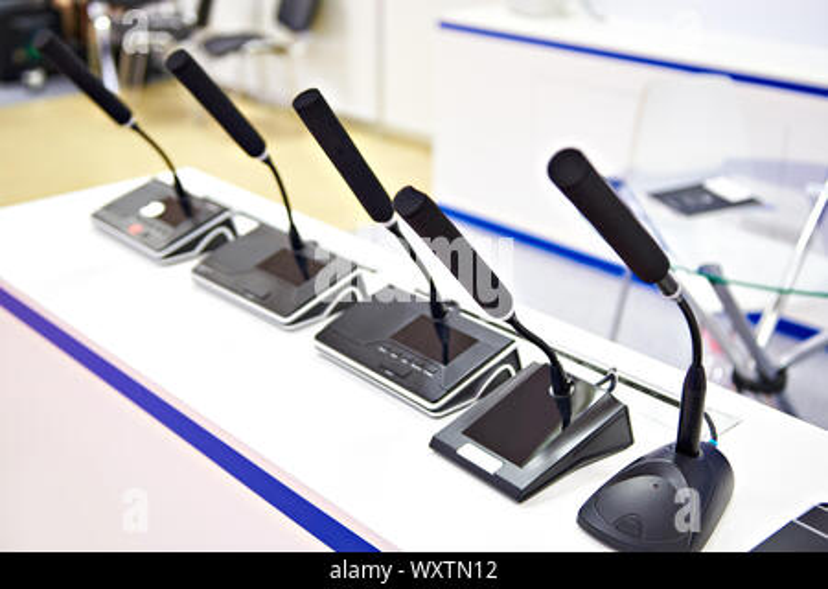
what's the real distance the black microphone head at (343, 153) to the flexible microphone stem at (690, 378) They're about 1.3 feet apart.
I'd like the distance from the camera to point (120, 448). I'd estimate 5.5 feet.
What's the depth of the conference microphone at (667, 466) in this frame? I'd say 4.3 feet.
Work out how far point (278, 269) is from point (736, 505). Around 2.0 feet, point to point.
Which sits further from the lens, the flexible microphone stem at (690, 378) or the black base plate at (418, 350)? Looks like the black base plate.
depth of the black plastic housing at (556, 451) Estimated at 4.5 feet.
I need to know: is point (736, 505) nearer the camera than point (278, 269) is? Yes.
The black microphone head at (343, 153) is less than 9 feet from camera, true? Yes.
